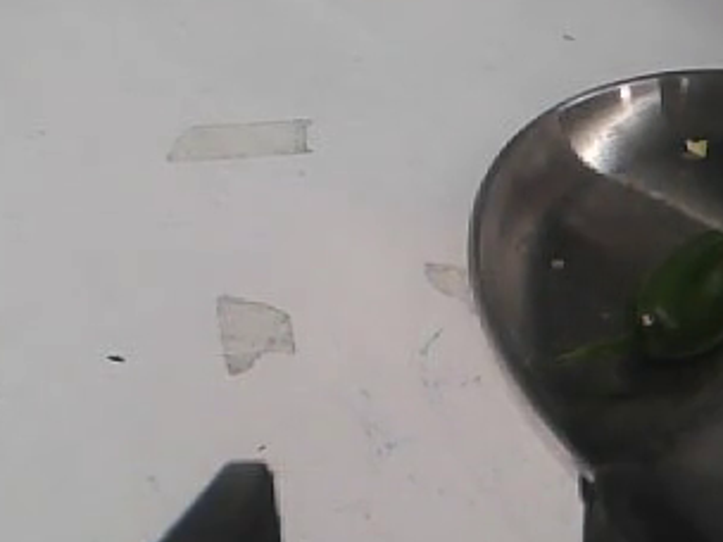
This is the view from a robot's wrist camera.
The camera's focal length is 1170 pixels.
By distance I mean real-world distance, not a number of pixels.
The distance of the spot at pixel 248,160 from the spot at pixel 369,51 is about 0.094 m.
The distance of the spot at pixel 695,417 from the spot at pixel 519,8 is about 0.241 m.
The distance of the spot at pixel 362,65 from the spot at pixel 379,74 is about 0.010 m.
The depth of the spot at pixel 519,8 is 0.511 m.
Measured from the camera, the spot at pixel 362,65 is 0.462 m away.
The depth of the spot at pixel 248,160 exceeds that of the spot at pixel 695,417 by 0.074 m.
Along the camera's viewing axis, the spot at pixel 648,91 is 0.442 m out.
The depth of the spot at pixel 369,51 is 0.471 m.
